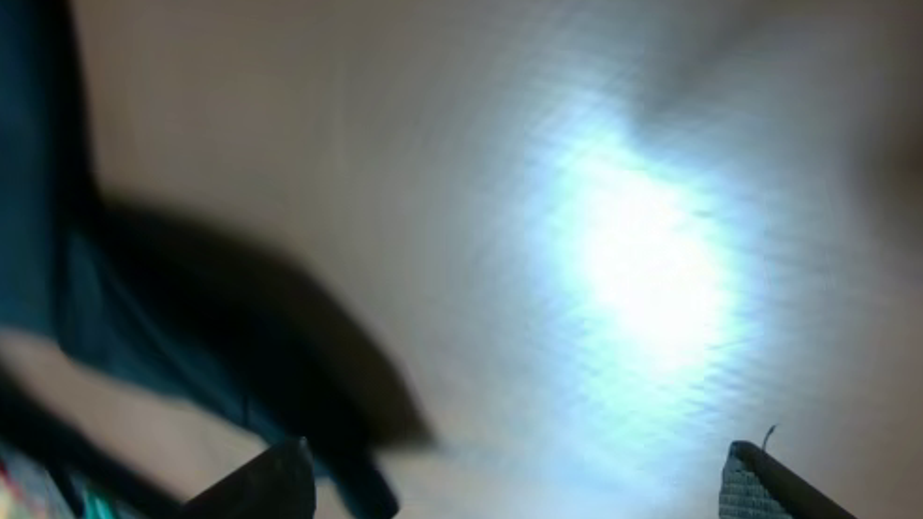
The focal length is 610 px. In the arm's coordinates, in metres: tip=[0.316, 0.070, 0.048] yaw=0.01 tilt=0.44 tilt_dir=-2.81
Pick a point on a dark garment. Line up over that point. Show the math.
Dark garment: pixel (43, 268)
Going straight down, the gripper lands at: (627, 287)
Offset right in the image: about -0.257 m
Offset up in the image: about -0.062 m (measured parallel to the ground, though from here the point appears above the landing spot)
Image right, in the arm's axes = (cos(yaw), sin(yaw)) = (cos(0.01), sin(0.01)) = (1.000, 0.010)
Image up, in the arm's axes = (-sin(yaw), cos(yaw)) = (-0.010, 1.000)
Move = offset right * image right + offset up * image up = -0.257 * (1.000, 0.010) + (-0.062) * (-0.010, 1.000) = (-0.256, -0.065) m
Target = tip + move = (0.316, 0.070) + (-0.256, -0.065) = (0.060, 0.005) m
Length of the move = sqrt((-0.256)^2 + (-0.065)^2) = 0.264 m
Already lined up (within 0.02 m)? 0.264 >= 0.02, so no
